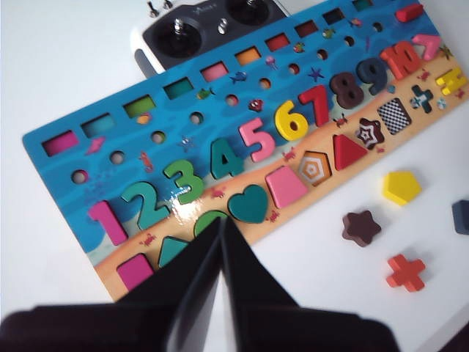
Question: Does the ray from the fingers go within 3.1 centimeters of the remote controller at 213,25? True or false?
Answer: False

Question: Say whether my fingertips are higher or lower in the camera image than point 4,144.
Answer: Lower

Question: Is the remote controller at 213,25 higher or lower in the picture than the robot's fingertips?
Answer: Higher

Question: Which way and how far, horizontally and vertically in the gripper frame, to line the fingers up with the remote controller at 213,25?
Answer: Left: 3.4 centimeters, then up: 6.5 centimeters

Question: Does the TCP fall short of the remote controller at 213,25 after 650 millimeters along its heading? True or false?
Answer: False

